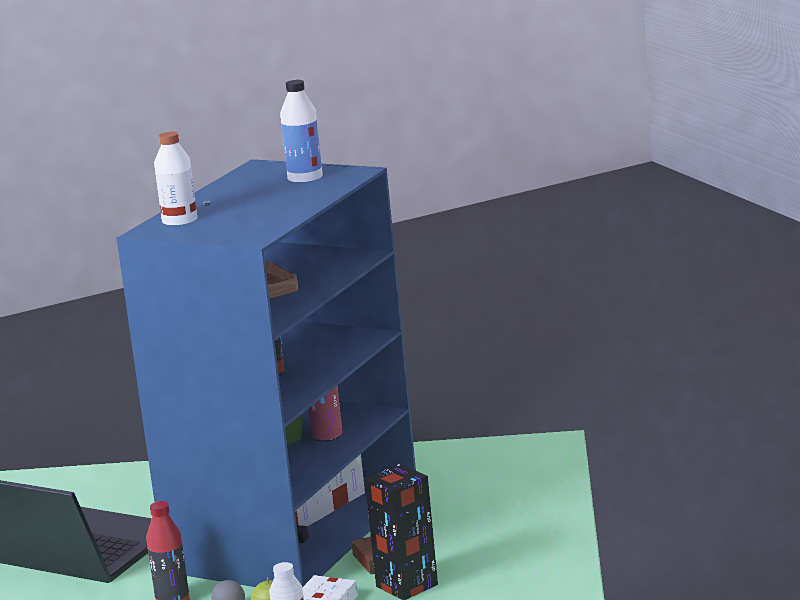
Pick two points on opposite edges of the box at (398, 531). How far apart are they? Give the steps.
Real size ≈ 9.7 cm
Endpoints: (371, 535), (432, 528)
Size in pixels = √((432 - 371)² + (535 - 528)²) = 61 px
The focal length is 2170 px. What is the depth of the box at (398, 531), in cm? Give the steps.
Depth = focal length × real size / size in pixels = 2170 × 9.7 / 61 = 345.1 cm
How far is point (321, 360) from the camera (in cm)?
362.1
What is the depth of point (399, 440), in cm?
379.8
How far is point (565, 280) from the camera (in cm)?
687.7
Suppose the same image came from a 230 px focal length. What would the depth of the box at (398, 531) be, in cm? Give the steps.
Depth = focal length × real size / size in pixels = 230 × 9.7 / 61 = 36.6 cm
